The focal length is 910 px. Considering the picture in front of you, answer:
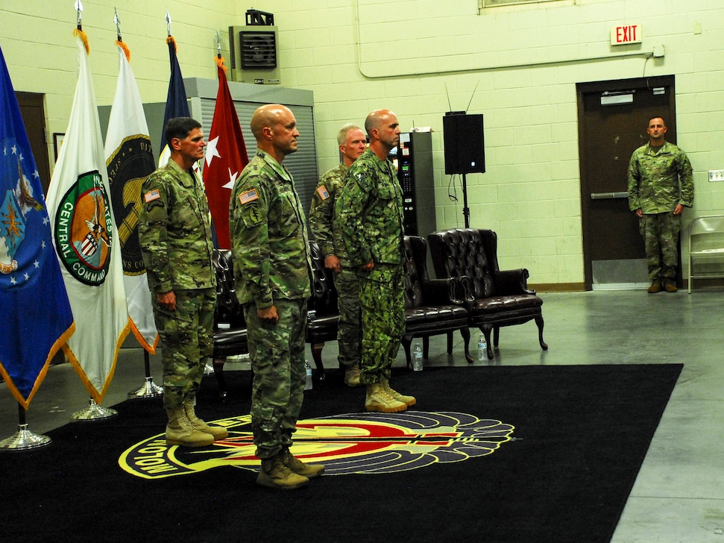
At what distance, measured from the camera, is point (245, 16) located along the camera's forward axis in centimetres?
1122

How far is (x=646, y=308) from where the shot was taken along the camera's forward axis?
8950mm

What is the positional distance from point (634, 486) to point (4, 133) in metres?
3.88

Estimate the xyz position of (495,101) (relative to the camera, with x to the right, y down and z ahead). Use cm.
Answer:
(156, -199, 1068)

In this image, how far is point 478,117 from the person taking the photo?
1002cm

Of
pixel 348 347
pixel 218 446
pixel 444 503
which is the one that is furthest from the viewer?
pixel 348 347

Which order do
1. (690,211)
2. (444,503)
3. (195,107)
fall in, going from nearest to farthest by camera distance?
(444,503) < (195,107) < (690,211)

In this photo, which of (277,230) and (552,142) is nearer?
(277,230)

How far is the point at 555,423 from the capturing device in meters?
4.86

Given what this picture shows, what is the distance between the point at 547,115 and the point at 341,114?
2.50 m

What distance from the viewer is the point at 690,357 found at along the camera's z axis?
6.40 metres

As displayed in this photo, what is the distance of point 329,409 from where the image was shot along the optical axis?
18.3 feet

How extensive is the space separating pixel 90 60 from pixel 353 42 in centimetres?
367

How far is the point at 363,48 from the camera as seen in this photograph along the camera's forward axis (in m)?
11.1

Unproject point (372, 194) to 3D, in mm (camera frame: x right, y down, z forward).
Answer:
(59, -437, 5172)

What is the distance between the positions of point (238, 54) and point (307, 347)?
4517 mm

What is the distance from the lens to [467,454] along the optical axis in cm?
435

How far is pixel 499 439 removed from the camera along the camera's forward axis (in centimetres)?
460

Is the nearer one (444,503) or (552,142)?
(444,503)

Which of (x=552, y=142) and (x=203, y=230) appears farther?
(x=552, y=142)

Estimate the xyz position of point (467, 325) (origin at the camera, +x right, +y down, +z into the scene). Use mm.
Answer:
(796, 407, 6858)

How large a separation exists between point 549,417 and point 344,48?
23.6 ft

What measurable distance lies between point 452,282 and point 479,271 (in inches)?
23.4
